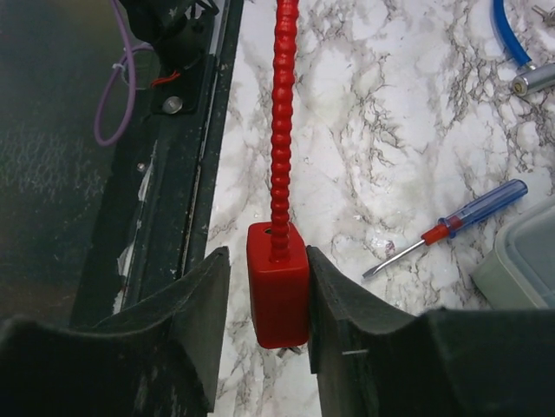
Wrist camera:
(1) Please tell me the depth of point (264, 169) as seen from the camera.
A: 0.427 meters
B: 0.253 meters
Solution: A
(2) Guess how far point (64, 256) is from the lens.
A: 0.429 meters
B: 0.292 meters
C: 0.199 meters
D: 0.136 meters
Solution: A
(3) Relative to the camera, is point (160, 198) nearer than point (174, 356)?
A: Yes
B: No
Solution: B
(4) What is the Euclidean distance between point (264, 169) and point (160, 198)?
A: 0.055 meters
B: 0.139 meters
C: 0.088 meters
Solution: B
